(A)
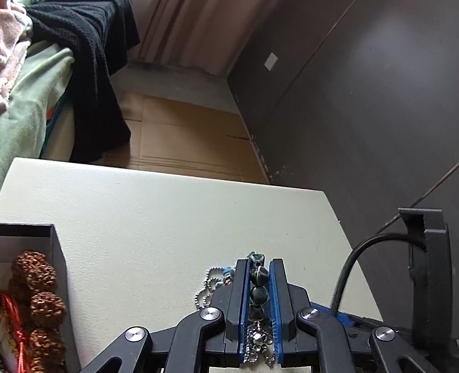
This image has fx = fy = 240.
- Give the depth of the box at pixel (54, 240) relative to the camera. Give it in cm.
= 12.3
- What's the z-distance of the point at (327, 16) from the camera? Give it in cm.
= 82.8
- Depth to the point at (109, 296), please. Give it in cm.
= 16.3
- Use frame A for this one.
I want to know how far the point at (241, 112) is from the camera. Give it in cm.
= 139.1
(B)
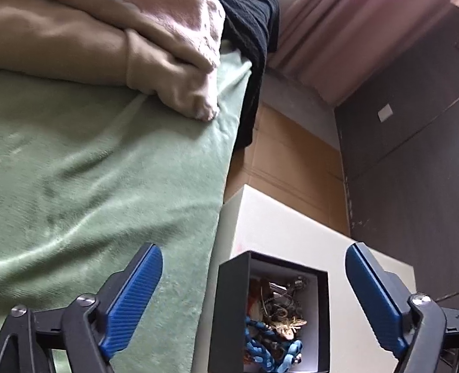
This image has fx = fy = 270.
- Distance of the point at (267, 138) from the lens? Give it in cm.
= 118.5
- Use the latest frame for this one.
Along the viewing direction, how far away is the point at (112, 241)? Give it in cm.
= 22.8
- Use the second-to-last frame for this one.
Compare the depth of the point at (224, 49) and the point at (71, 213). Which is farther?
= point at (224, 49)
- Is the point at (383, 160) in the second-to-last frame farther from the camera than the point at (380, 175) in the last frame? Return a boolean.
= False
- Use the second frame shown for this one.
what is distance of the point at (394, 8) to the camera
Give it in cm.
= 100.6
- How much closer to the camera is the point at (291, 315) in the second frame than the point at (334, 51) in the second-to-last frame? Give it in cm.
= 54.3
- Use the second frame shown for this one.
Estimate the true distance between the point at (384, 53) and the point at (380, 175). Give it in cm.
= 78.6
